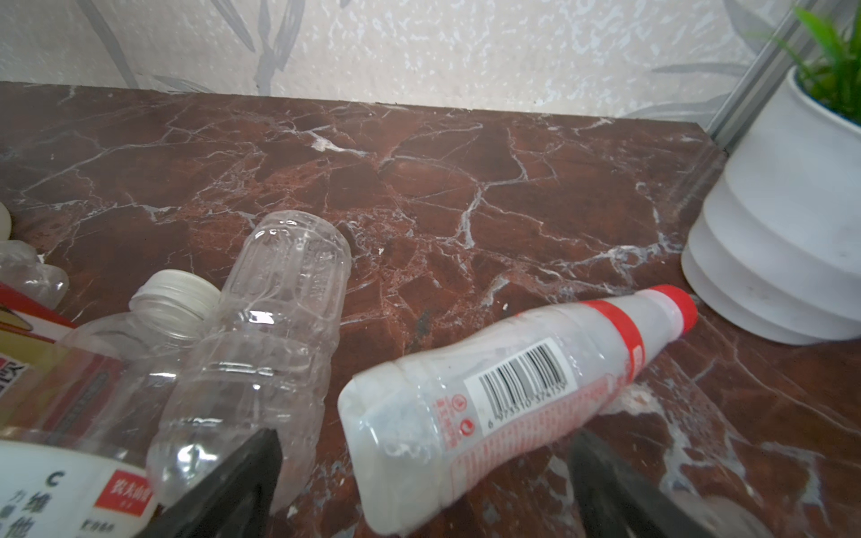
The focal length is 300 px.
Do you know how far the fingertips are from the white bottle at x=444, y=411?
1.7 centimetres.
